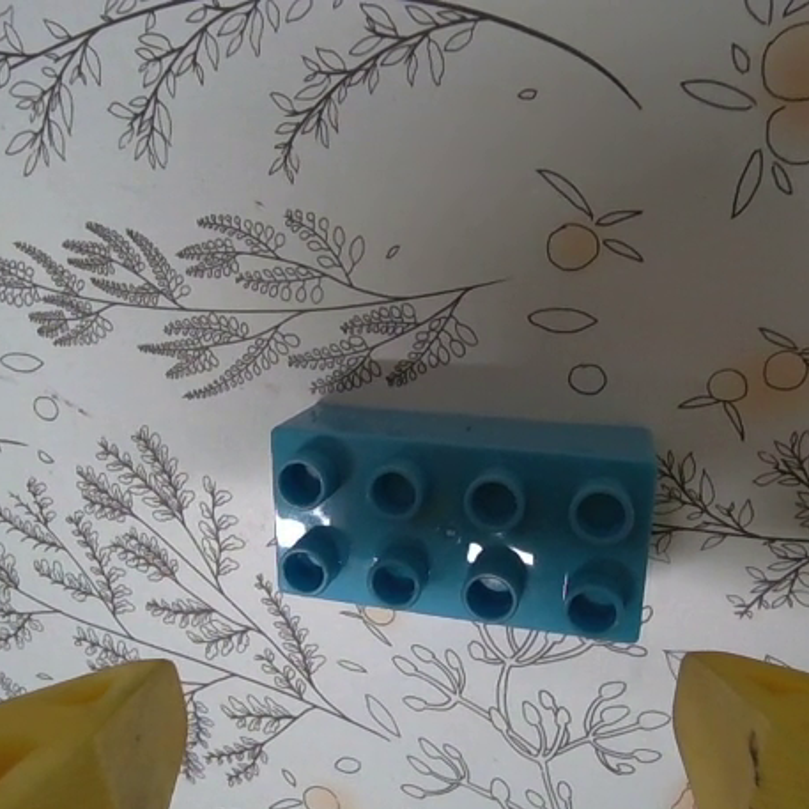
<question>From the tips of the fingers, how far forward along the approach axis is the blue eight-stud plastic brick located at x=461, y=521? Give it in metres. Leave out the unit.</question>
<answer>0.026</answer>
